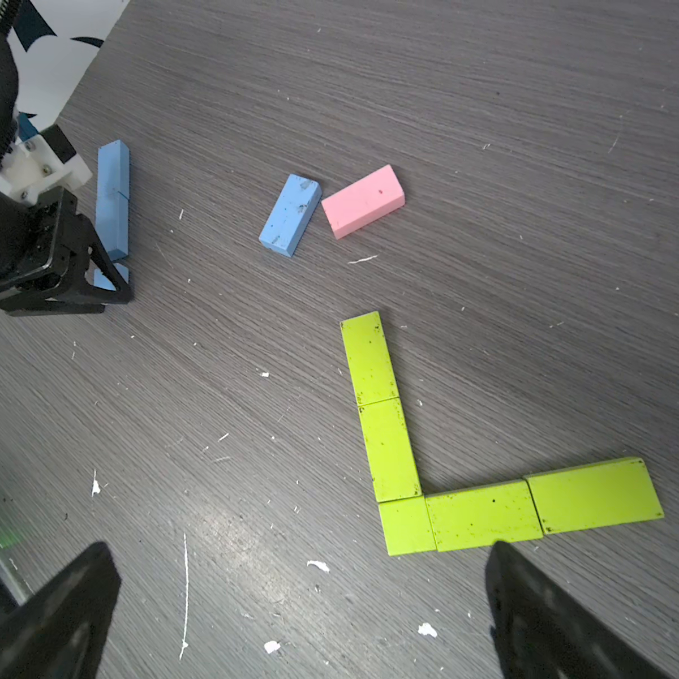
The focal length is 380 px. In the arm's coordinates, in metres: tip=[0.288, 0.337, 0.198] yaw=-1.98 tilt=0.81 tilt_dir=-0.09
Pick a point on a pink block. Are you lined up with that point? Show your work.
Pink block: at (363, 200)
Spot straight below the gripper: (392, 502)
Gap right in the picture ≈ -0.010 m
Gap up in the picture ≈ 0.208 m
Picture right, in the arm's axes = (cos(yaw), sin(yaw)) = (cos(-1.98), sin(-1.98)) = (-0.398, -0.917)
Picture up, in the arm's axes = (-sin(yaw), cos(yaw)) = (0.917, -0.398)
Move = gap right × picture right + gap up × picture up = -0.010 × (-0.398, -0.917) + 0.208 × (0.917, -0.398) = (0.195, -0.074) m
Goal = tip + move = (0.288, 0.337) + (0.195, -0.074) = (0.483, 0.263) m
Length of the move = √(0.195² + (-0.074)²) = 0.209 m
Lined up (within 0.02 m)? 0.209 ≥ 0.02, so no
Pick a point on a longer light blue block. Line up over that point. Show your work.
Longer light blue block: at (111, 200)
Spot straight below the gripper: (392, 502)
Gap right in the picture ≈ -0.263 m
Gap up in the picture ≈ 0.259 m
Picture right, in the arm's axes = (cos(yaw), sin(yaw)) = (cos(-1.98), sin(-1.98)) = (-0.398, -0.917)
Picture up, in the arm's axes = (-sin(yaw), cos(yaw)) = (0.917, -0.398)
Move = gap right × picture right + gap up × picture up = -0.263 × (-0.398, -0.917) + 0.259 × (0.917, -0.398) = (0.342, 0.138) m
Goal = tip + move = (0.288, 0.337) + (0.342, 0.138) = (0.630, 0.475) m
Length of the move = √(0.342² + 0.138²) = 0.369 m
Lined up already (within 0.02 m)? 0.369 ≥ 0.02, so no
